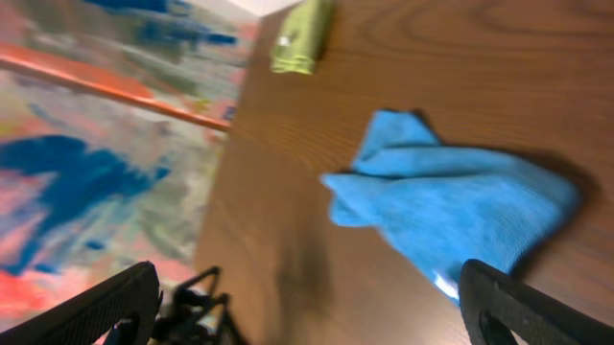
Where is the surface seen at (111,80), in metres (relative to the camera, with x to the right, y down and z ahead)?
(-0.624, -0.293, 1.001)

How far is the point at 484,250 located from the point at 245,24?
111.9 centimetres

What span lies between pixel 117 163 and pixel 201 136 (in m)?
0.304

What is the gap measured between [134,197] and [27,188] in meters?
0.306

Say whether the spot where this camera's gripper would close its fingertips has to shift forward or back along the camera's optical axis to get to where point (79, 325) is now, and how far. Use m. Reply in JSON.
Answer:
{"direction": "back", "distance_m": 0.032}

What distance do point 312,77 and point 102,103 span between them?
31.03 inches

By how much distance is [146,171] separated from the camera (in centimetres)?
113.9

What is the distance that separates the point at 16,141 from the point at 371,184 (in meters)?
1.101

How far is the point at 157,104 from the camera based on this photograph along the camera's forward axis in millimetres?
1091

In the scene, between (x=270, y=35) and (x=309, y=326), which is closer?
(x=309, y=326)

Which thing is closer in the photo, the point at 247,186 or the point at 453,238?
the point at 453,238

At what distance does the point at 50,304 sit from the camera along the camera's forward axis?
1.107m

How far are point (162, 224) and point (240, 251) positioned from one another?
0.639 meters

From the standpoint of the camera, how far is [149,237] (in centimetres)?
121.1

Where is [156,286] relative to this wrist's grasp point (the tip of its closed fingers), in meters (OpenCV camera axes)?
(-0.045, 0.001, 0.001)

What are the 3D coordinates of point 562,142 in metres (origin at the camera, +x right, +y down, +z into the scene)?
(0.219, -0.024, 0.261)

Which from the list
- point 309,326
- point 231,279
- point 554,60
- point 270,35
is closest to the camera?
point 554,60

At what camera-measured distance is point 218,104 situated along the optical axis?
1.182 metres

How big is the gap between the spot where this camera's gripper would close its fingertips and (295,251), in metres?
0.468

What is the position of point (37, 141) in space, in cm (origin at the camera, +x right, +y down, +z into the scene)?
(-82.8, -9.3, 95.8)

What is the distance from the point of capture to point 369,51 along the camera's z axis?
487 millimetres

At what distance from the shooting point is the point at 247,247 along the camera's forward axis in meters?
0.702

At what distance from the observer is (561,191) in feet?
0.785

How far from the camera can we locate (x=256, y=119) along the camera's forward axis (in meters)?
0.799

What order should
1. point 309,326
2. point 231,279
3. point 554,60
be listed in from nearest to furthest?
point 554,60, point 309,326, point 231,279

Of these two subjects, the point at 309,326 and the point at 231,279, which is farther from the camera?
the point at 231,279

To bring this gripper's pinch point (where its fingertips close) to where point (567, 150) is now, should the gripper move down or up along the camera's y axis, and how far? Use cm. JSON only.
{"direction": "up", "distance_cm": 5.2}
